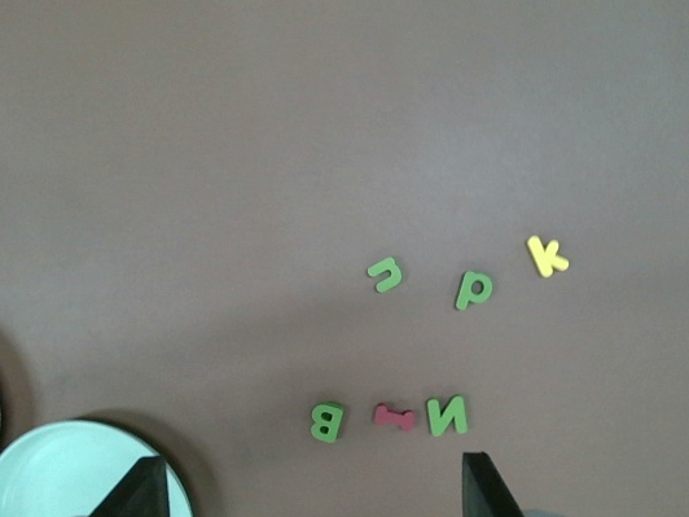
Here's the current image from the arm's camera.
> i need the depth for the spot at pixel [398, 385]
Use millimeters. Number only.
418
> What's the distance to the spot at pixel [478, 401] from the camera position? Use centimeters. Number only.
41.1
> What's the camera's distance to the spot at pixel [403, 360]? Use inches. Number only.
16.4
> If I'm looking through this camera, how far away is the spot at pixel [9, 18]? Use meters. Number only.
0.441
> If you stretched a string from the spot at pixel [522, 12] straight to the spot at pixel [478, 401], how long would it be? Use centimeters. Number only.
31.3
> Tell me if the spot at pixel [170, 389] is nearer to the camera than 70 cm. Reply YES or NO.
YES
